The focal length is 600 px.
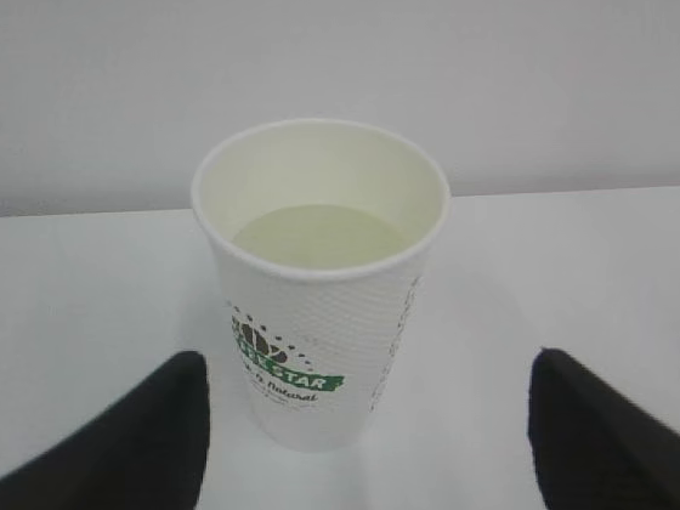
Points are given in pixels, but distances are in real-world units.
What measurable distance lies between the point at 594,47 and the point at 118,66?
0.269 meters

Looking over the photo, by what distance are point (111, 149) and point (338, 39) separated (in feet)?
0.486

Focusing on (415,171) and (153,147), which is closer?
(415,171)

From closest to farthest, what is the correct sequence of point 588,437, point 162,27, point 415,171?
point 588,437 < point 415,171 < point 162,27

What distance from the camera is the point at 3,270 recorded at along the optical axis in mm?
325

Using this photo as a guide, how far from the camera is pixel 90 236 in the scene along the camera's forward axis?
1.144ft

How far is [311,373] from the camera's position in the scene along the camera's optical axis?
0.205 meters

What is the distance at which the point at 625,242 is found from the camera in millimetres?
361

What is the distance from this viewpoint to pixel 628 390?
0.912 ft

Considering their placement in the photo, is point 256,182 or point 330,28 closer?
point 256,182

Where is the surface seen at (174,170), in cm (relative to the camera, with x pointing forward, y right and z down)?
(37.2, -10.2, -5.2)

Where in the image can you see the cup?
(322, 276)

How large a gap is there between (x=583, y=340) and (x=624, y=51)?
7.02 inches

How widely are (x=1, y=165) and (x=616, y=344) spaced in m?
0.352

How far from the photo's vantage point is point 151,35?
309mm

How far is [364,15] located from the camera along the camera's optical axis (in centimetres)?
31.5

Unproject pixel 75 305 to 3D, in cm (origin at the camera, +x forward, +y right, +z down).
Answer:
(30.8, -13.3, 2.5)

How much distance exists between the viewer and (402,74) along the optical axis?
34.3 centimetres
